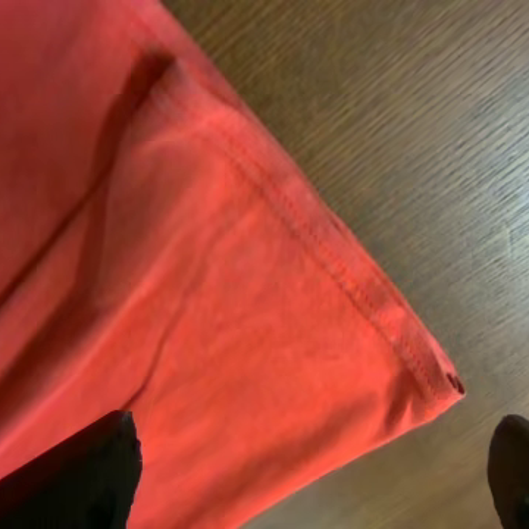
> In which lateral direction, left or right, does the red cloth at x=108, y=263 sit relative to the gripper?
left
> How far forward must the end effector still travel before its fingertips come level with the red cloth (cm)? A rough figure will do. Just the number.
10
